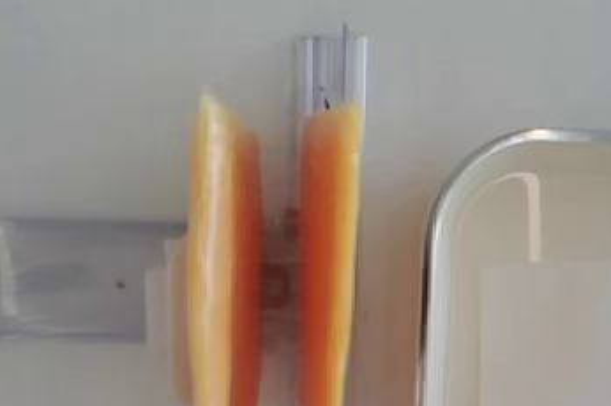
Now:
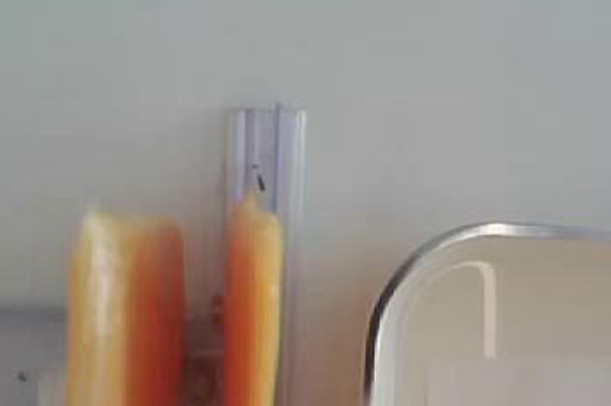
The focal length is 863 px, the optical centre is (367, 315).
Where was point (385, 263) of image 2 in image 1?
[440, 176]
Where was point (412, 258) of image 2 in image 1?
[464, 165]
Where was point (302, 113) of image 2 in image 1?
[363, 40]
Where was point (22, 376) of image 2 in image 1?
[120, 284]
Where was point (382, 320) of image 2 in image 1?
[437, 226]
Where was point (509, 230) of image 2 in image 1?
[553, 135]
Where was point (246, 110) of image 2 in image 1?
[314, 37]
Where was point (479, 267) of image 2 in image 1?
[524, 178]
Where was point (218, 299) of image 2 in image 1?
[290, 211]
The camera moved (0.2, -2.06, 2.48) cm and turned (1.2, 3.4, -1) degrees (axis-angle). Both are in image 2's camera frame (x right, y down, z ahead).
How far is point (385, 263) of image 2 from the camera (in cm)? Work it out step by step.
Match in image 1: (440, 176)
Lens distortion: small
Corrected for the turn = (440, 176) rotated by (-1.2, -3.4, 1) degrees = (391, 196)
Parallax in y = 196 − 263 = -67 px
Pixels from centre = 196 − 315 = -119 px
Depth = (focal length × move down − pixels from centre × move ahead) ÷ parallax = (863 × (-2.06) − (-119) × 2.48) ÷ (-67) = (-1777.78 − (-295.12)) ÷ (-67) = -1482.66 ÷ (-67) = 22.1 cm
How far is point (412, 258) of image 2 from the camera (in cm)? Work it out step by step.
Match in image 1: (464, 165)
Lens distortion: small
Corrected for the turn = (464, 165) rotated by (-1.2, -3.4, 1) degrees = (415, 186)
Parallax in y = 186 − 258 = -72 px
Pixels from centre = 186 − 315 = -129 px
Depth = (focal length × move down − pixels from centre × move ahead) ÷ parallax = (863 × (-2.06) − (-129) × 2.48) ÷ (-72) = (-1777.78 − (-319.92)) ÷ (-72) = -1457.86 ÷ (-72) = 20.2 cm
